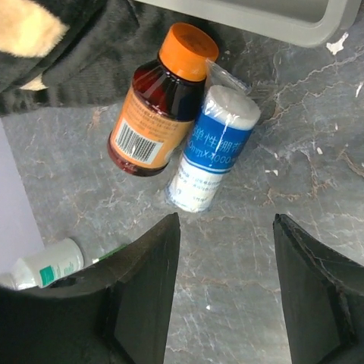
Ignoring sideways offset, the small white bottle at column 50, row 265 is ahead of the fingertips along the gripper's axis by 9 centimetres.
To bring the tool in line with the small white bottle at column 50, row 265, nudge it left.
